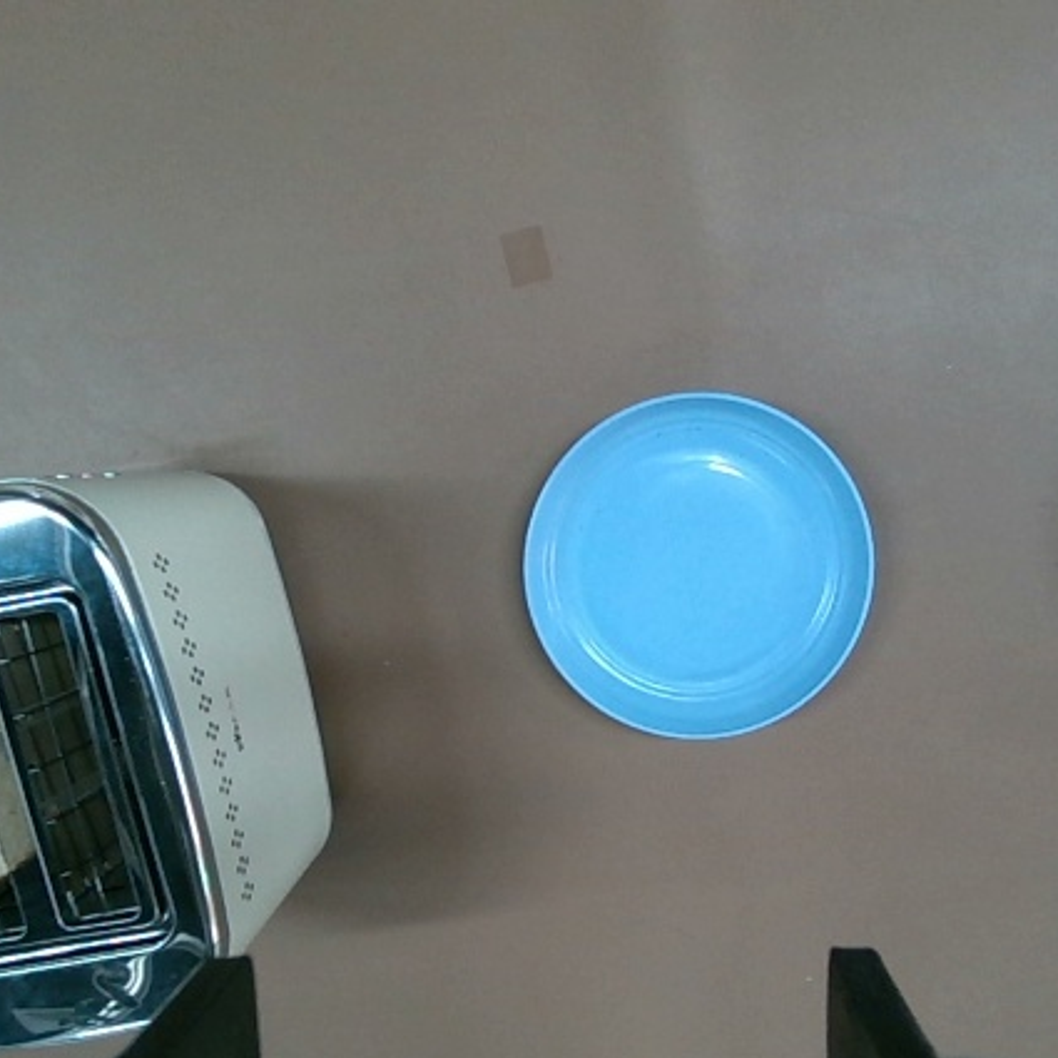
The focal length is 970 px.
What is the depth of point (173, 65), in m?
0.531
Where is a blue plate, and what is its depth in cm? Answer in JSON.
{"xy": [698, 541], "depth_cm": 56.4}
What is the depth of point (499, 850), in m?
0.607
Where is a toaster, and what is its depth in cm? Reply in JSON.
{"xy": [108, 611], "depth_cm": 39.8}
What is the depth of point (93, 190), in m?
0.543
